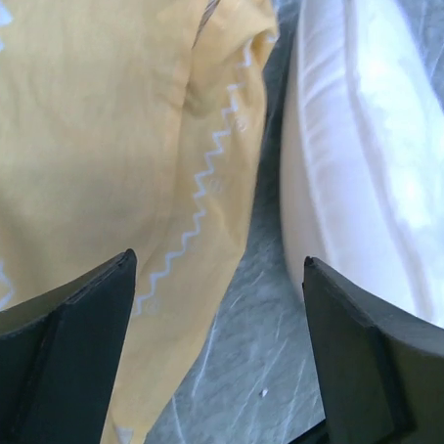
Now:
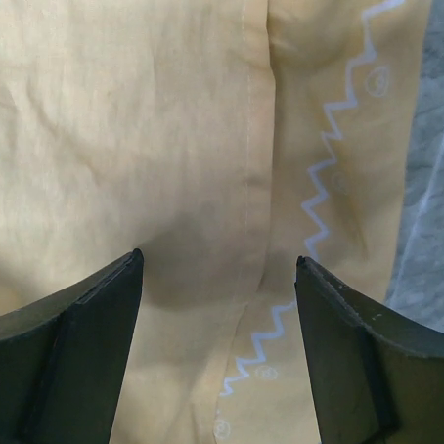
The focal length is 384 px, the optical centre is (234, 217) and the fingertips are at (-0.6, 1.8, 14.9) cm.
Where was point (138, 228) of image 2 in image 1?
[95, 185]
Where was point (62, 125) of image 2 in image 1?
[50, 109]
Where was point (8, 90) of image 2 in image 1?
[14, 77]
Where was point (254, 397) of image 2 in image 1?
[139, 335]
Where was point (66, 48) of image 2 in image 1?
[57, 62]
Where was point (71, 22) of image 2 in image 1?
[64, 47]
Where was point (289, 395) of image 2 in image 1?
[164, 332]
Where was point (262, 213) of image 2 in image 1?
[169, 192]
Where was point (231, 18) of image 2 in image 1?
[164, 75]
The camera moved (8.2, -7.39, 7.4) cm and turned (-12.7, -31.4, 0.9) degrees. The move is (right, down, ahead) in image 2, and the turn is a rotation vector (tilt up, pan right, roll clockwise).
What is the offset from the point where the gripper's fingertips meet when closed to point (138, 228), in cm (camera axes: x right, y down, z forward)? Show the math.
Same point in image 1: (95, 185)
Lens distortion: small
Corrected for the turn = (95, 185) rotated by (12.7, 31.4, -0.9) degrees = (311, 98)
Disparity in x = 311 - 138 = 173 px
Pixels from centre = 311 - 234 = 77 px
Depth = (focal length · move right - pixels from centre · move ahead) / disparity = (384 · 8.2 - 77 · 7.4) / 173 = (3148.8 - 569.8) / 173 = 2579 / 173 = 14.9 cm
Right of the camera = (x - centre x) · depth / focal length = (138 - 234) · 14.9 / 384 = -3.7 cm
Down from the camera = (y - centre y) · depth / focal length = (228 - 217) · 14.9 / 384 = 0.4 cm
Offset = (right, down, depth) - fingertips = (-3.7, 0.4, 14.9) - (-0.6, 1.8, 14.9) = (-3.1, -1.4, 0.0) cm
Would closing now pinch that exact spot? maybe
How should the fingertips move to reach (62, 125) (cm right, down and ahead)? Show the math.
Same point in image 1: (50, 109)
Lens distortion: small
Corrected for the turn = (50, 109) rotated by (12.7, 31.4, -0.9) degrees = (266, 26)
Disparity in x = 266 - 62 = 204 px
Pixels from centre = 266 - 234 = 32 px
Depth = (focal length · move right - pixels from centre · move ahead) / disparity = (384 · 8.2 - 32 · 7.4) / 204 = (3148.8 - 236.8) / 204 = 2912 / 204 = 14.3 cm
Right of the camera = (x - centre x) · depth / focal length = (62 - 234) · 14.3 / 384 = -6.4 cm
Down from the camera = (y - centre y) · depth / focal length = (125 - 217) · 14.3 / 384 = -3.4 cm
Offset = (right, down, depth) - fingertips = (-6.4, -3.4, 14.3) - (-0.6, 1.8, 14.9) = (-5.8, -5.2, -0.6) cm
Would closing now pinch that exact spot? no
